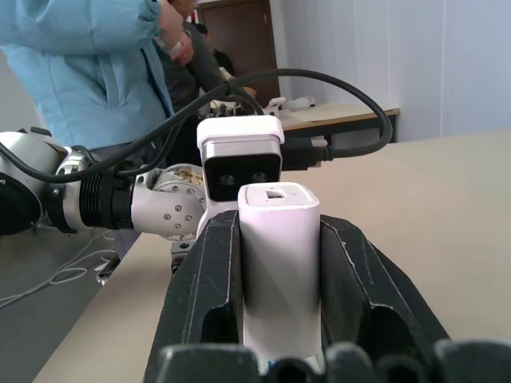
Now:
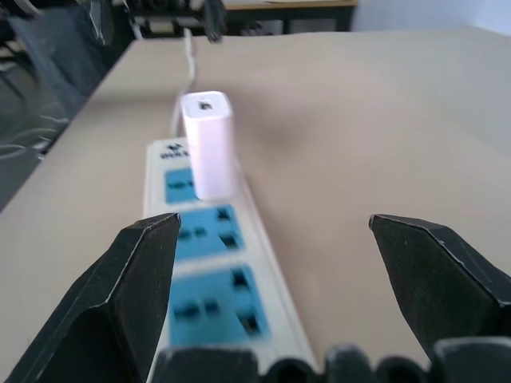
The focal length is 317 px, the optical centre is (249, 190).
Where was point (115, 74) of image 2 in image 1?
hidden
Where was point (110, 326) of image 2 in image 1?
on the gripper
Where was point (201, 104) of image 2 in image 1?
moved
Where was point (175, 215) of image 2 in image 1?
on the gripper
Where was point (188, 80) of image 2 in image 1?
hidden
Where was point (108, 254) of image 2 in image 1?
on the gripper
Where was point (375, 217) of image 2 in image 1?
on the gripper
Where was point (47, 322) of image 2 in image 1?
on the gripper
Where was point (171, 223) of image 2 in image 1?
on the gripper
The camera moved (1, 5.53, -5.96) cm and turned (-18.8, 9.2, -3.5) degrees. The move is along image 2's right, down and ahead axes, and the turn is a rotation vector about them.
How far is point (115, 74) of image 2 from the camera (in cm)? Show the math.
Match in image 1: hidden, so can't triangulate
Depth ≈ 50.6 cm
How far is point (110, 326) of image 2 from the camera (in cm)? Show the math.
Match in image 1: it moves with the camera, so can't triangulate
Depth ≈ 5.9 cm
